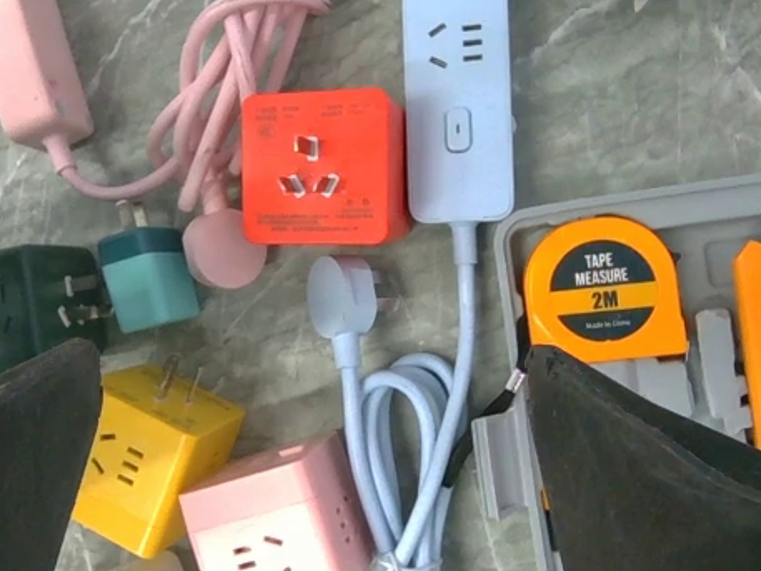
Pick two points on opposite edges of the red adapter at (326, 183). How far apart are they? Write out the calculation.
Actual span ~ 6.0 cm
Edges: (326, 90), (326, 245)
Span in the image = 245 - 90 = 155 px
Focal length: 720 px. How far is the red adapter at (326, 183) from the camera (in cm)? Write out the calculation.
Distance = focal length * actual span / span in the image = 720 * 6.0 / 155 = 27.9 cm
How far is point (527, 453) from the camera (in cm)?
29.3
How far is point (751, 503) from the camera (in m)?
0.068
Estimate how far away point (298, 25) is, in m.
0.331
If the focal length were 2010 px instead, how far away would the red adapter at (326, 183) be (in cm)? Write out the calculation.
Distance = focal length * actual span / span in the image = 2010 * 6.0 / 155 = 77.8 cm
